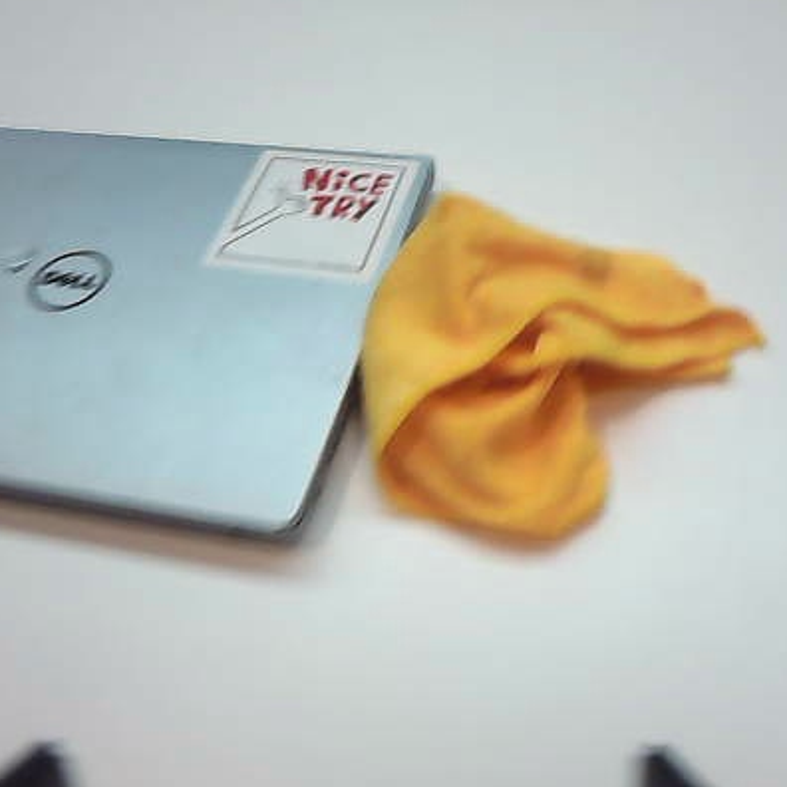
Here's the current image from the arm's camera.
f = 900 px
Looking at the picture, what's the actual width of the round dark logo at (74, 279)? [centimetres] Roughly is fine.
4 cm

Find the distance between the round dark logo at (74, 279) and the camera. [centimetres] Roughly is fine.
46 cm

